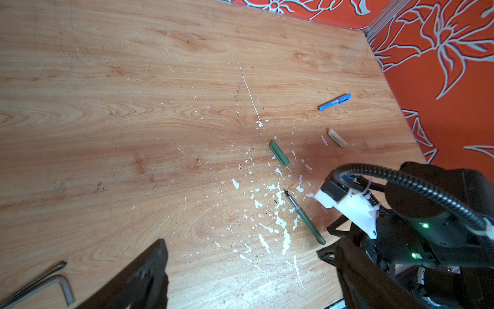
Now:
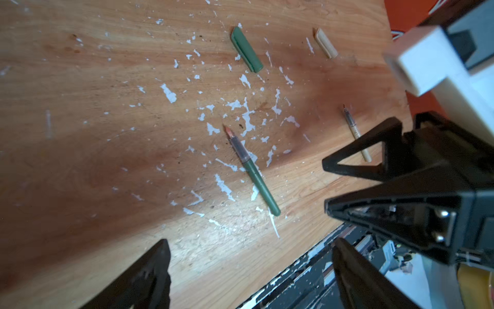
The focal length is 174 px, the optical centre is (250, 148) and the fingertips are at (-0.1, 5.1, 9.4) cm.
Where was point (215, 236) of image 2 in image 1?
[258, 277]
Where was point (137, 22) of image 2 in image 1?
[223, 147]
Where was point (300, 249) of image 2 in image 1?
[322, 303]
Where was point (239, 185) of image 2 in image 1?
[274, 242]
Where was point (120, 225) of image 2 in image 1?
[208, 260]
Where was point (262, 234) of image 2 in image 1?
[290, 283]
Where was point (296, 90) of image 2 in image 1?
[315, 174]
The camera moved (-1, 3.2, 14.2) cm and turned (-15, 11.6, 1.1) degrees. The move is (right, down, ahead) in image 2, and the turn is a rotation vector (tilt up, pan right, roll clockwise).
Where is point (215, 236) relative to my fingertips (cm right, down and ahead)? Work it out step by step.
Match in image 1: (258, 277)
Lens distortion: small, but non-square pixels can throw off triangulation
Depth ≈ 19.0 cm
Right of the camera ≈ -3.9 cm
Down from the camera ≈ 9.0 cm
From the fingertips = (right, down, depth) − fingertips = (-3.9, 9.0, 19.0) − (-0.1, 5.1, 9.4) = (-3.8, 3.9, 9.6) cm
Between the fingers? no
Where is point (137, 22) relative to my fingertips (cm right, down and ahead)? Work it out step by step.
Match in image 1: (223, 147)
Lens distortion: small, but non-square pixels can throw off triangulation
Depth ≈ 17.6 cm
Right of the camera ≈ -11.6 cm
Down from the camera ≈ -11.9 cm
From the fingertips = (right, down, depth) − fingertips = (-11.6, -11.9, 17.6) − (-0.1, 5.1, 9.4) = (-11.5, -17.0, 8.2) cm
Between the fingers? no
